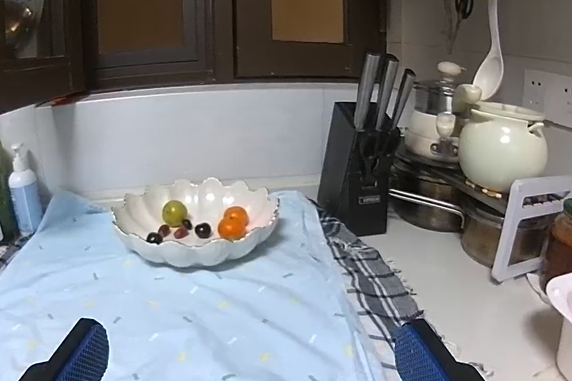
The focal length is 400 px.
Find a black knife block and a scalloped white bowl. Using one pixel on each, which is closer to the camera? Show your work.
Black knife block: pixel (358, 156), depth ≈ 65.1 cm
Scalloped white bowl: pixel (208, 199), depth ≈ 78.1 cm
Comparison: 65.1 < 78.1
Closer to the camera: black knife block
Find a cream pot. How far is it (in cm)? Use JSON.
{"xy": [503, 145], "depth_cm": 49.9}
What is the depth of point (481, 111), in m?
0.520
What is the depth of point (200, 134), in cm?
78.0
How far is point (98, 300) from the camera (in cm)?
51.8
